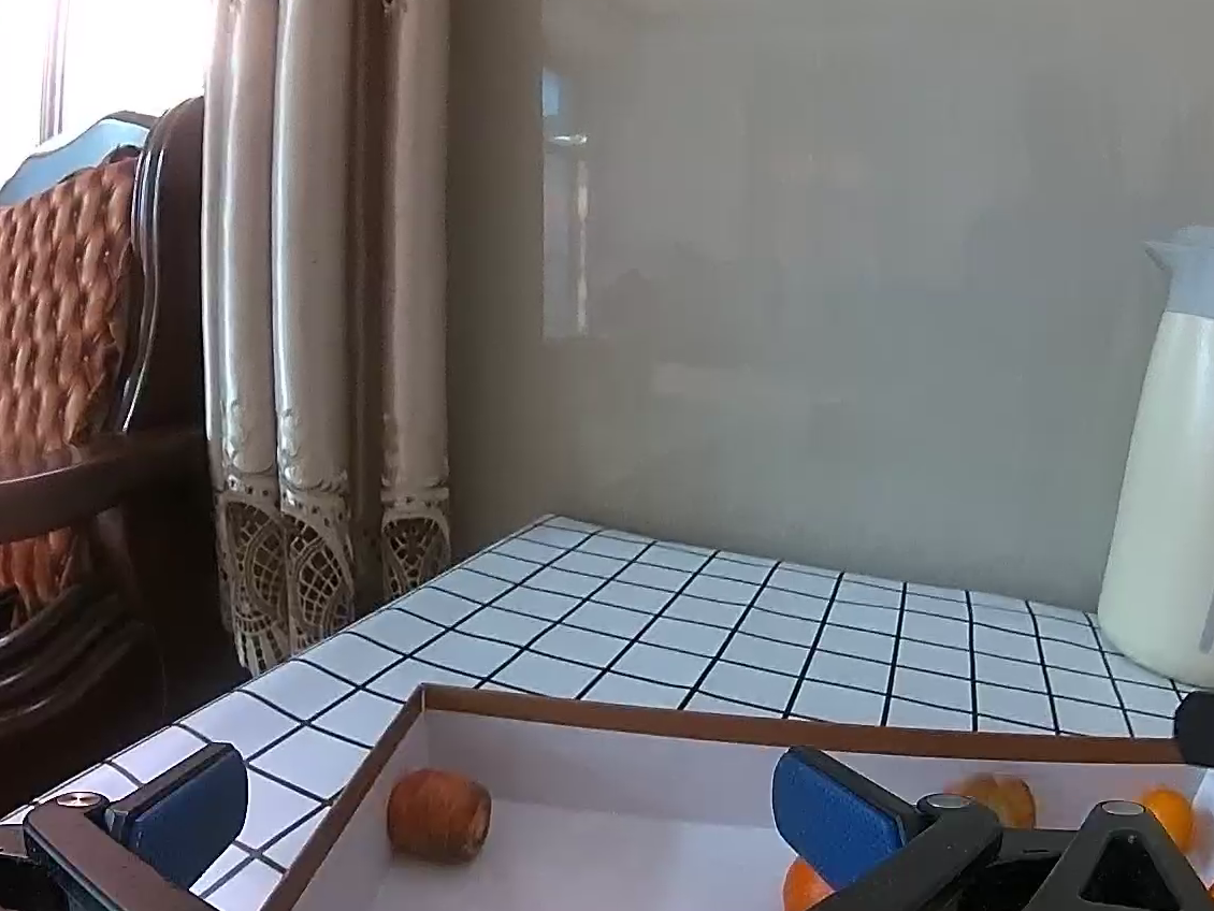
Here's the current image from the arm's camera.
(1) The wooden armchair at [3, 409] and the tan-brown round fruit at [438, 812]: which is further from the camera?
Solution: the wooden armchair
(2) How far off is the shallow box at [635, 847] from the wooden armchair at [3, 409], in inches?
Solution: about 31.7 inches
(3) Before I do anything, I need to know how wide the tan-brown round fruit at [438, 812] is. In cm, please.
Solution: about 3.3 centimeters
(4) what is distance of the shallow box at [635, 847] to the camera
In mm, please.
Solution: about 263 millimeters
